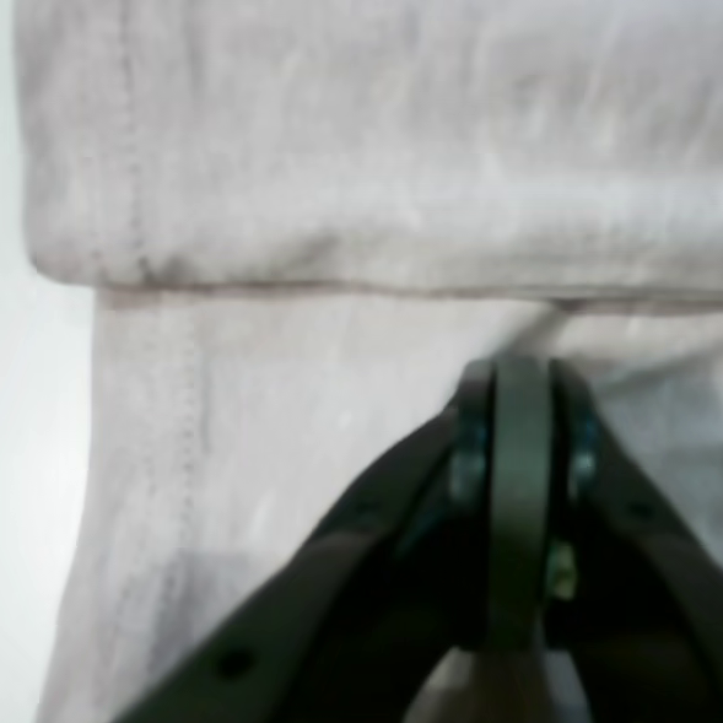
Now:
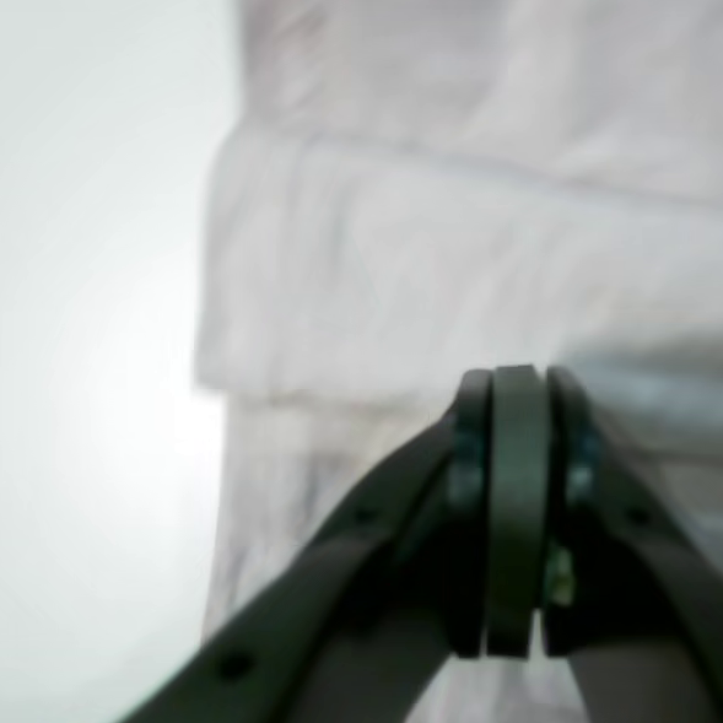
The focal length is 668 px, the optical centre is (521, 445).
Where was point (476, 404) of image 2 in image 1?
on the gripper
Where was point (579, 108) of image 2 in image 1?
out of view
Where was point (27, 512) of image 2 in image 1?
out of view
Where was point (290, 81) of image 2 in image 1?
out of view
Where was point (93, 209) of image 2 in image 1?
out of view
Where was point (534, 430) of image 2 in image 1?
on the gripper
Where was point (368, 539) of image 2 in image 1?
on the gripper
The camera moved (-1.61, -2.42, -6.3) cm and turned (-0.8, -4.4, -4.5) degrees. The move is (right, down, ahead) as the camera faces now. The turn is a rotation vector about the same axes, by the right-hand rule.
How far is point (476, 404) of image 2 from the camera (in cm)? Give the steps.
Same point in image 1: it moves with the camera, so can't triangulate
Depth ≈ 10.4 cm
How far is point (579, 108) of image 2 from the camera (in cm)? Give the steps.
Same point in image 1: out of view, so can't triangulate
Depth ≈ 15.8 cm
